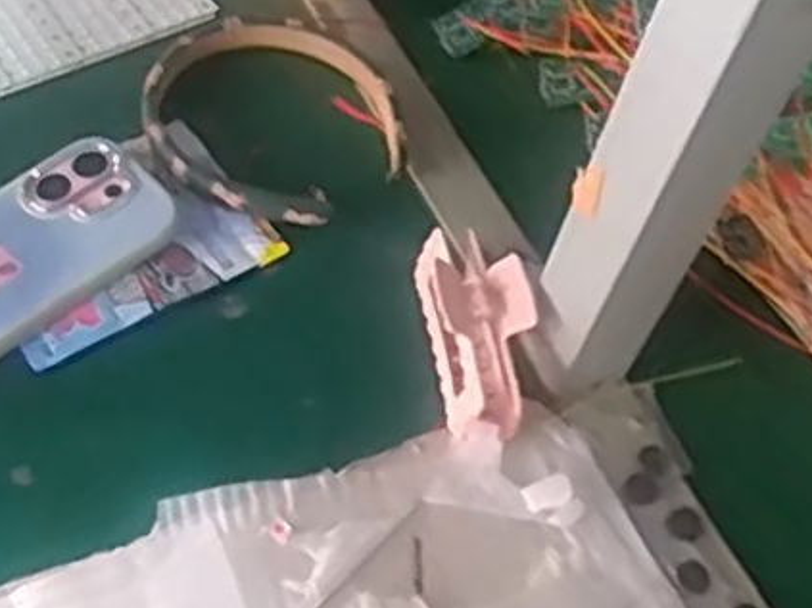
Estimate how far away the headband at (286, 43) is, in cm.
64.3
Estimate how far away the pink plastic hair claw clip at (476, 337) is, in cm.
55.2
